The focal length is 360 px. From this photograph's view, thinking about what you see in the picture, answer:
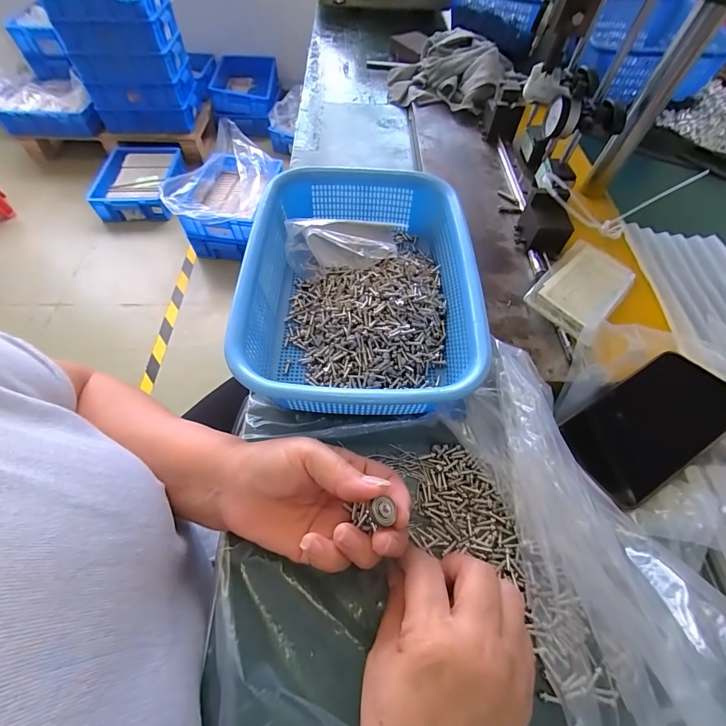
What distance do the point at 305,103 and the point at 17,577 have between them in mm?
753

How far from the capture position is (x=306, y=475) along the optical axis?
0.241m

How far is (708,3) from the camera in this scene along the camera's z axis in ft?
1.081

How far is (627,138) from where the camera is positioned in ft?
1.426

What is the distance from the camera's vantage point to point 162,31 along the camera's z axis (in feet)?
5.585

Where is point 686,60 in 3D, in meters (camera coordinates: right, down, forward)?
(0.326, -0.305, 0.367)

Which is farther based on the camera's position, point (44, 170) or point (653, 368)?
point (44, 170)

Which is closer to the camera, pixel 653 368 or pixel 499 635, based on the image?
pixel 499 635

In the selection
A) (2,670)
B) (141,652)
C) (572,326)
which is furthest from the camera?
(572,326)

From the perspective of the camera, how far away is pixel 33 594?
151mm

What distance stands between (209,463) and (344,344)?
0.152 m

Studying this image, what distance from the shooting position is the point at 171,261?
1545mm

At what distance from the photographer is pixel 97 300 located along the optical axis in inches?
57.47

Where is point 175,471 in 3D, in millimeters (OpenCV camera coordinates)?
(-139, 81, 270)

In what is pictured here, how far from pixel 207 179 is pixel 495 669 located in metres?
1.757

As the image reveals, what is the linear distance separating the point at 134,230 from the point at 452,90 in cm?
167.0

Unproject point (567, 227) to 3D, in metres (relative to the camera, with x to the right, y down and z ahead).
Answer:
(0.225, -0.149, 0.400)

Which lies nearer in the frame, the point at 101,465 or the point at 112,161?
the point at 101,465

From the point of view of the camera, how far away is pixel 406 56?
0.711m

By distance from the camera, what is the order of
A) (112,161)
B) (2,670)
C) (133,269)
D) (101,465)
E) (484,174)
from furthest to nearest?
(112,161), (133,269), (484,174), (101,465), (2,670)

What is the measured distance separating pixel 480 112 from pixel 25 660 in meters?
0.758

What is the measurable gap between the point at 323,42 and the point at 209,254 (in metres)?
0.956

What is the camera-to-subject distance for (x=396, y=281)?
368 mm
